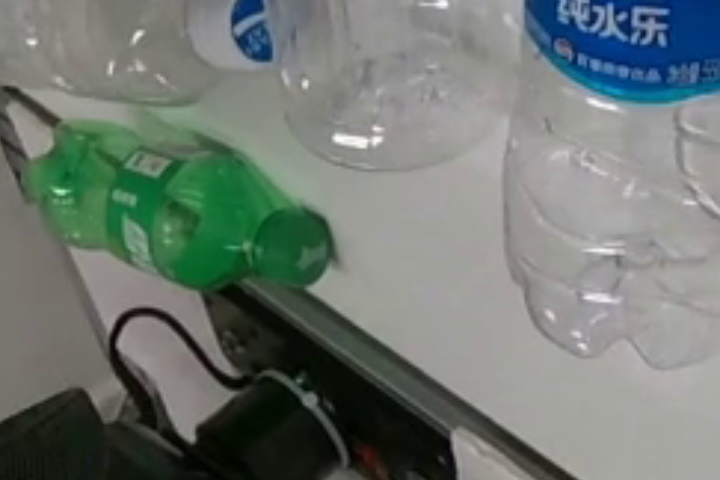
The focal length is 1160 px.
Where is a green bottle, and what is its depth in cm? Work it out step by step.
Pixel: (182, 208)
Edge pixels: (158, 273), (206, 139)
Span in pixels = √((206 - 158)² + (273 - 139)²) = 142 px
True span ≈ 6.3 cm
Depth = focal length × true span / span in pixels = 1160 × 6.3 / 142 = 51.5 cm
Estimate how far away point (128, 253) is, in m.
0.52
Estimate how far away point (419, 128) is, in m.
0.34
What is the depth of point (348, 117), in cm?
33.1
